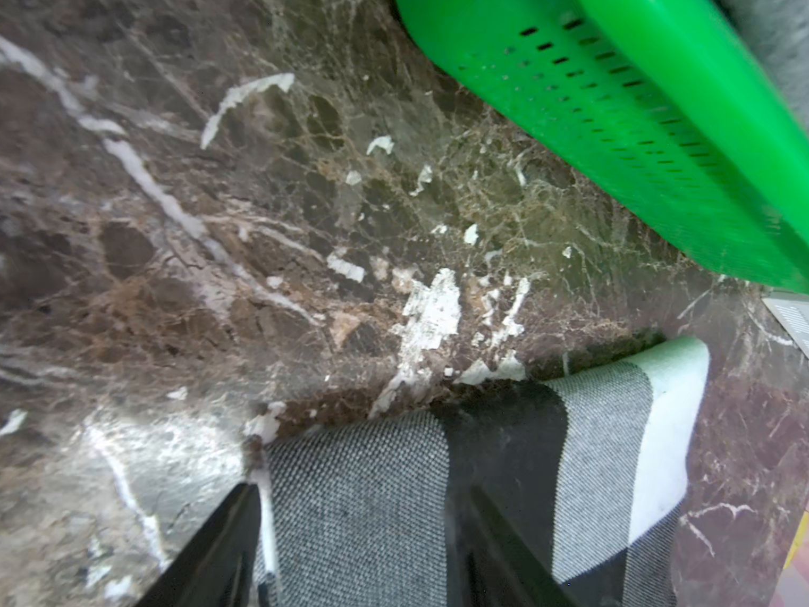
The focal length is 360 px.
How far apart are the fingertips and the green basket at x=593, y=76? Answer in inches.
5.3 inches
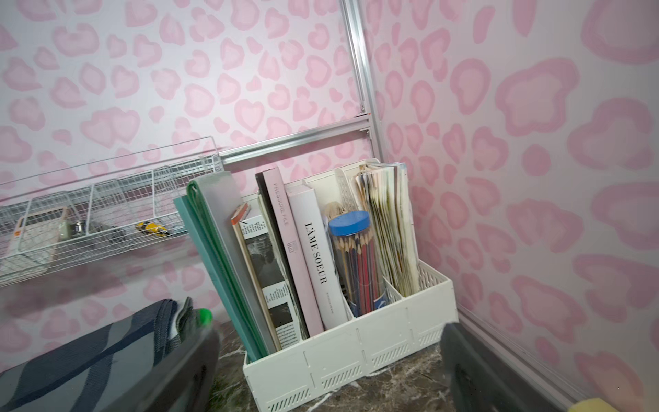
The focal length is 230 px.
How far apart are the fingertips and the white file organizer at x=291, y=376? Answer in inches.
11.5 inches
